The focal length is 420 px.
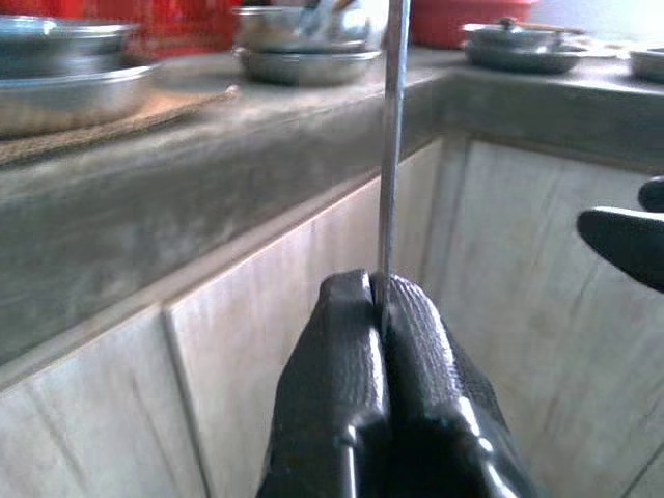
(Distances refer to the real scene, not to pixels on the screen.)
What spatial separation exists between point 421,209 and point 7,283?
507 millimetres

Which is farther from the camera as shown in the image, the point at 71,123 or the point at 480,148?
the point at 480,148

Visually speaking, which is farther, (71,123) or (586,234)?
(71,123)

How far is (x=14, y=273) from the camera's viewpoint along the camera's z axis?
7.13 inches

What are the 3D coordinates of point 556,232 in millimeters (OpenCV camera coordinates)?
(324, -23, 617)

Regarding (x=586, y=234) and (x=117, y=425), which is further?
(x=117, y=425)

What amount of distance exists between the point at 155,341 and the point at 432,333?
23.6cm

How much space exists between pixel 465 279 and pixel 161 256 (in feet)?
1.970

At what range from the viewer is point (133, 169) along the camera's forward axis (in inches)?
8.68

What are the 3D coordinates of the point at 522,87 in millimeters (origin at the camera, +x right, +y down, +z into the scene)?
(239, -207, 540)

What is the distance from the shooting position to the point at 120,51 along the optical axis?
24.2 cm

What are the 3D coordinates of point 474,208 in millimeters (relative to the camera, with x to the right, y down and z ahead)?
(220, -65, 671)

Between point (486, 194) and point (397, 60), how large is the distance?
24.68 inches

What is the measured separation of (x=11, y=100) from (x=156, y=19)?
442 mm

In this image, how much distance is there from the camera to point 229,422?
0.356 meters

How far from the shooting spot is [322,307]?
7.7 cm

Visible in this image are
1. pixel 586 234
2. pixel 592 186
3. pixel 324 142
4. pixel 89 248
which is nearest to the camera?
pixel 586 234

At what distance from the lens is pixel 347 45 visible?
1.343ft

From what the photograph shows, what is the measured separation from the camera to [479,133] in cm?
60.6

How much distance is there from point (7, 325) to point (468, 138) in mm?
587

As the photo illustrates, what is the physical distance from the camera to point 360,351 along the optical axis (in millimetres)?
66

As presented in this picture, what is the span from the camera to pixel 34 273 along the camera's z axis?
0.617 feet

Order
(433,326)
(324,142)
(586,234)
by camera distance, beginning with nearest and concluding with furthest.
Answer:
1. (433,326)
2. (586,234)
3. (324,142)
